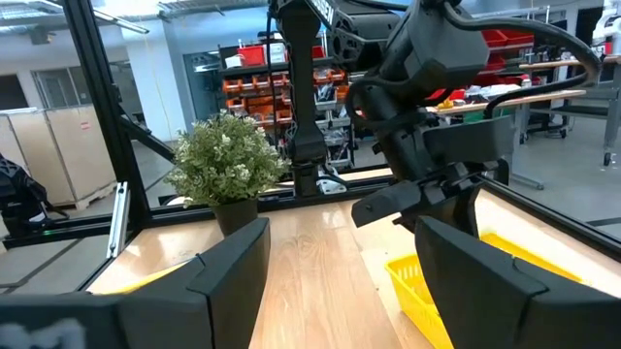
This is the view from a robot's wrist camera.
Q: lateral offset of the plant at [231, 166] from the end effector's fingertips. Give it in cm. No need to be exact. Number only. Positive means left. -> 14
How far should the end effector advance along its axis to be level with the plant at [231, 166], in cm? No need to be exact. Number only. -> 37
